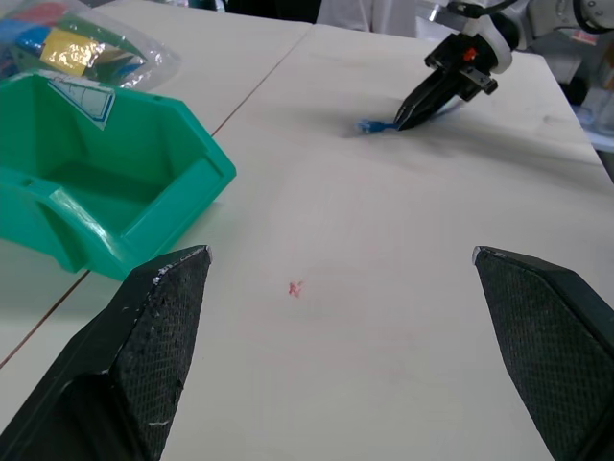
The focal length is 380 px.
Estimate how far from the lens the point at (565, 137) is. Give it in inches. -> 16.7
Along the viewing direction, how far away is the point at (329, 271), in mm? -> 258
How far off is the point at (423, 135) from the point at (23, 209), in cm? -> 35.3
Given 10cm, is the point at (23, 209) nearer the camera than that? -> No
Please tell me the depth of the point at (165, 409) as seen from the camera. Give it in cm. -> 7.0
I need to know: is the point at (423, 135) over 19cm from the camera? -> Yes
